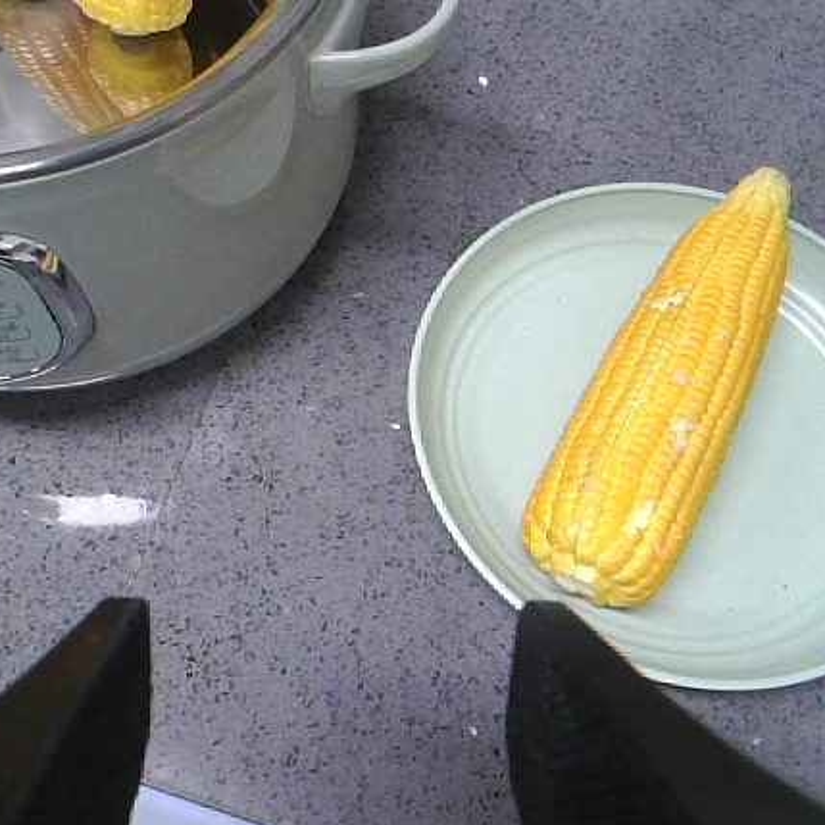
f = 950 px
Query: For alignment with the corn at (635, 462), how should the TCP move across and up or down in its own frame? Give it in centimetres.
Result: 9.8 to the right and 5.1 down
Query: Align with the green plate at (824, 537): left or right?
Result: right
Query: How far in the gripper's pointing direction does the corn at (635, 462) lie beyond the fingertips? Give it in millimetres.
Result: 185
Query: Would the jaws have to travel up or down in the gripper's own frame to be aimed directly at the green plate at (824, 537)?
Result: down
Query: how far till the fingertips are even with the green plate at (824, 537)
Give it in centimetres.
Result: 20.5
